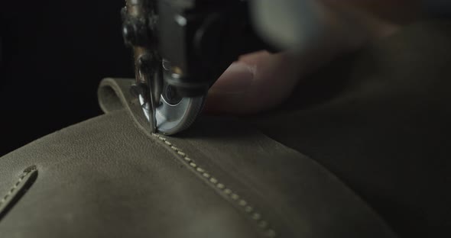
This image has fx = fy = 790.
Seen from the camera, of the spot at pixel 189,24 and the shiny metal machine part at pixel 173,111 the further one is the shiny metal machine part at pixel 173,111.
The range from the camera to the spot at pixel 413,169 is 30 centimetres.
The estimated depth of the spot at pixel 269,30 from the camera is 26 centimetres.
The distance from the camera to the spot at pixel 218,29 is 25 centimetres.
